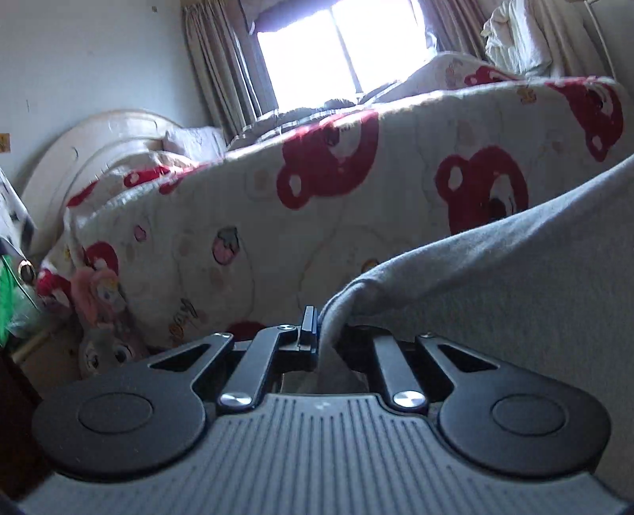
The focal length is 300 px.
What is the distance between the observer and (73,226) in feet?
2.218

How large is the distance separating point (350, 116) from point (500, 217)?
33.2 cm

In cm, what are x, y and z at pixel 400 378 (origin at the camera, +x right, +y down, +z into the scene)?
(2.0, 3.4, 6.9)

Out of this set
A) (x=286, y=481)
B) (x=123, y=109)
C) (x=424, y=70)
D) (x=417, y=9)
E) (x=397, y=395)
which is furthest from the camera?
(x=417, y=9)

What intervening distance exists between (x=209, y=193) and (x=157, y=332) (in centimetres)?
35.6

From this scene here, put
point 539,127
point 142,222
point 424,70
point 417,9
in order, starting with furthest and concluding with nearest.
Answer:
point 417,9
point 424,70
point 142,222
point 539,127

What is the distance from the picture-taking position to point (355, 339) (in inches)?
4.09

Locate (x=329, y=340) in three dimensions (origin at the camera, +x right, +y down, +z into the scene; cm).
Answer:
(0.3, 3.5, 10.7)

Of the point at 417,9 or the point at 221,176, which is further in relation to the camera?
the point at 417,9

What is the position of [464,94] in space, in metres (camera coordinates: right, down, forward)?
(0.272, -0.289, 0.460)

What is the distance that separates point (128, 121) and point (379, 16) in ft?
5.885

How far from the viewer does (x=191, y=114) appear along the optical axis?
1.690m

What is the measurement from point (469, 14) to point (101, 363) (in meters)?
2.547

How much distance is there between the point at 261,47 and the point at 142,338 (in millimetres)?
2133

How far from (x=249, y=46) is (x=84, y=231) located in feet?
6.070

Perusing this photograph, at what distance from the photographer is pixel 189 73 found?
1.708 metres

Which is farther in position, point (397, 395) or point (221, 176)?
point (221, 176)

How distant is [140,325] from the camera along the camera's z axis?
0.610m

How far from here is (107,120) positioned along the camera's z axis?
98.2 centimetres

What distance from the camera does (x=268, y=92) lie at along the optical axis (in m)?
1.895

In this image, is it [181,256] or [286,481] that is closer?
[286,481]

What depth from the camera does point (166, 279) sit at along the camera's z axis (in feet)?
1.918

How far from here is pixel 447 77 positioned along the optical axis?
86.6cm
